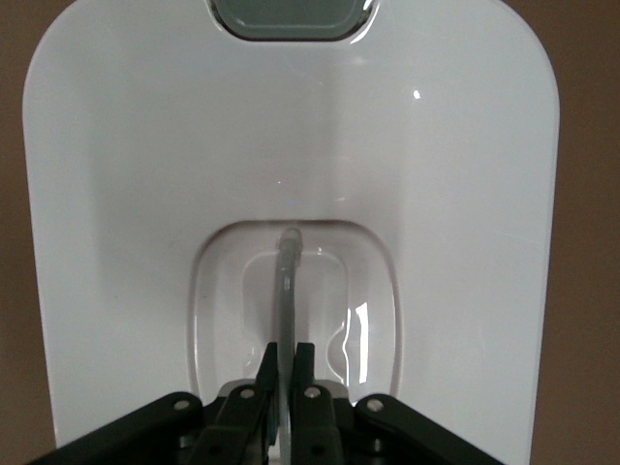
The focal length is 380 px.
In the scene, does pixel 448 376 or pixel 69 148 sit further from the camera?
pixel 448 376

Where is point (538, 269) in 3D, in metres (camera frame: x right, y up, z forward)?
(0.110, -0.016, 0.183)

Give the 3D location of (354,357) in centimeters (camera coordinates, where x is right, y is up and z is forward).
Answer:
(2.1, -6.1, 18.9)

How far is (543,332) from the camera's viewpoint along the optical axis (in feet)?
0.685

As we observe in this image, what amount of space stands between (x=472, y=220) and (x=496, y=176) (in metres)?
0.023

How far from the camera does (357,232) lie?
7.12 inches

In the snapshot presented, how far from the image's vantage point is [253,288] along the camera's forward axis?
0.182m

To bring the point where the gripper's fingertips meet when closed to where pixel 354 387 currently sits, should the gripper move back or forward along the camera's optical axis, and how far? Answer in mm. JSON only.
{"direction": "forward", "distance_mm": 26}

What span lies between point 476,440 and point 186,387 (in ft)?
0.505

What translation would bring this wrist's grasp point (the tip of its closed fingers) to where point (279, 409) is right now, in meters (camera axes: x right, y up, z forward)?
(-0.002, -0.001, -0.027)

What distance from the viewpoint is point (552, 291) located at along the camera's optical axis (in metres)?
0.204

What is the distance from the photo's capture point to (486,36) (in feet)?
0.534

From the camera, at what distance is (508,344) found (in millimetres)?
189

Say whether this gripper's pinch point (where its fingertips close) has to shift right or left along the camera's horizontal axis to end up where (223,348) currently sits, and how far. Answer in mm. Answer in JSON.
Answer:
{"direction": "left", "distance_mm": 34}

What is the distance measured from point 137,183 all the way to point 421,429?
0.152 m

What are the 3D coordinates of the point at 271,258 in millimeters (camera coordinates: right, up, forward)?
(-20, -10, 180)

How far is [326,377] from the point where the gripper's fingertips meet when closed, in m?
0.030

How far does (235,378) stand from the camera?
191mm

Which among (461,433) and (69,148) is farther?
(461,433)

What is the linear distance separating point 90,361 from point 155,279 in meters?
0.053

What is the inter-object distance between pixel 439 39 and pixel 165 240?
0.507ft

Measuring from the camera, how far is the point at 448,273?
0.601 ft

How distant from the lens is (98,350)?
184 millimetres

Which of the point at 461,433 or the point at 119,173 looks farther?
the point at 461,433

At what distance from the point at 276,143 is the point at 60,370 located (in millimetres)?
153
